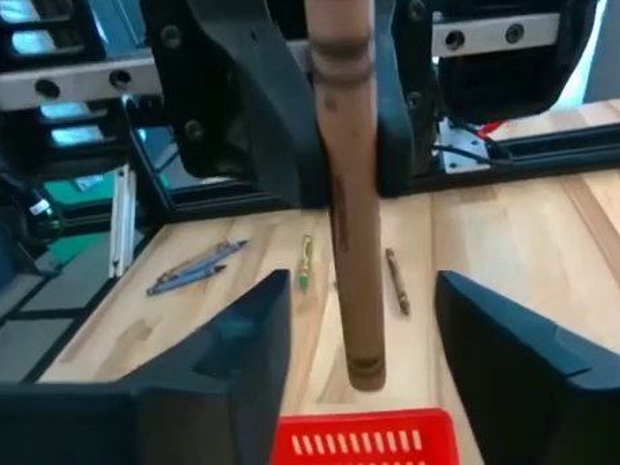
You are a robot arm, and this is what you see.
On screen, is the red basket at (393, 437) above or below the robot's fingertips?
In the picture, the red basket at (393, 437) is below the robot's fingertips.
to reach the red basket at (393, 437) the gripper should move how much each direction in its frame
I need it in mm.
The displacement from the fingertips to the red basket at (393, 437) in the end-effector frame is 25mm to the right, 143mm down and 90mm forward.
